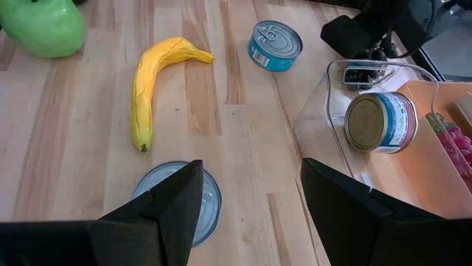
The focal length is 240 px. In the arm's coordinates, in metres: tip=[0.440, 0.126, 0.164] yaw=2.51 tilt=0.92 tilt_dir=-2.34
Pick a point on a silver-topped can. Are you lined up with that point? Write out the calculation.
Silver-topped can: at (209, 205)
Going straight down, the gripper lands at: (215, 231)
Gap right in the picture ≈ -0.010 m
Gap up in the picture ≈ 0.019 m
Picture right, in the arm's axes = (cos(yaw), sin(yaw)) = (cos(2.51), sin(2.51)) = (-0.807, 0.590)
Picture up, in the arm's axes = (-sin(yaw), cos(yaw)) = (-0.590, -0.807)
Move = gap right × picture right + gap up × picture up = -0.010 × (-0.807, 0.590) + 0.019 × (-0.590, -0.807) = (-0.003, -0.021) m
New position = tip + move = (0.440, 0.126) + (-0.003, -0.021) = (0.437, 0.105) m
Distance to move = √((-0.003)² + (-0.021)²) = 0.021 m
Lined up (within 0.02 m)? 0.021 ≥ 0.02, so no
